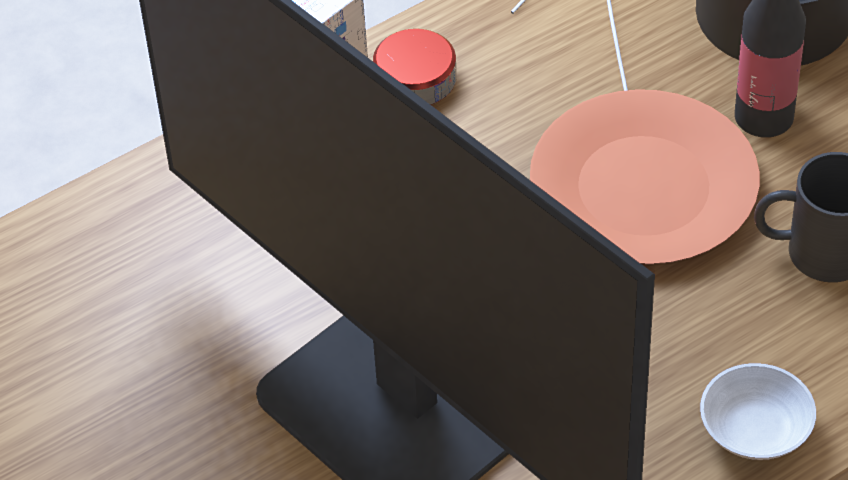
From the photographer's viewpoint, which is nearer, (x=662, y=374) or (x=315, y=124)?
(x=315, y=124)

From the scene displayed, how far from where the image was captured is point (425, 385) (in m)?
2.195

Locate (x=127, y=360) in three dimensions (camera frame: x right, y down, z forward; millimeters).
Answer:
(-279, 113, 2287)

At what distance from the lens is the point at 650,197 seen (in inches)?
93.91

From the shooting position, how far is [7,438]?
2.236 metres

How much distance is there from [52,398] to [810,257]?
72.4cm

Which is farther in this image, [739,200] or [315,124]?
[739,200]

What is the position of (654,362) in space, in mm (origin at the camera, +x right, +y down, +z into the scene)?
(215, 114, 2264)

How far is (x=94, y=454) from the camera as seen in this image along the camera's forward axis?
2221 millimetres

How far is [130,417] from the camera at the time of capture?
224.6cm

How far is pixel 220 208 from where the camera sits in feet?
7.426

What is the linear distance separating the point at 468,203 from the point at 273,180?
308mm

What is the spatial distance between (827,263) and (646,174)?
0.699 ft

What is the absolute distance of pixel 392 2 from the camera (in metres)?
3.432

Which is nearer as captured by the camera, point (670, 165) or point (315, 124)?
point (315, 124)

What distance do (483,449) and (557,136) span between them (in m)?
0.377

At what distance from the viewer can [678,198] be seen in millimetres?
2383
